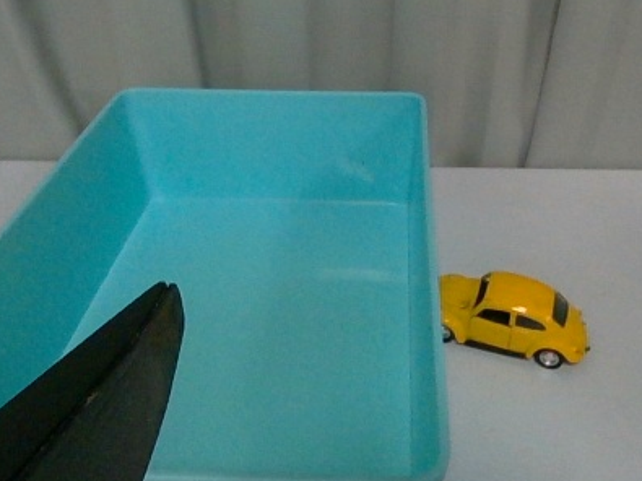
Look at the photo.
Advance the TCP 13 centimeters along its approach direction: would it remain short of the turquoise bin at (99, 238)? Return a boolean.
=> true
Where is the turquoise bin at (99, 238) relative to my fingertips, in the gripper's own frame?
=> 20.4 centimeters to the left / 21.4 centimeters down / 29.0 centimeters forward
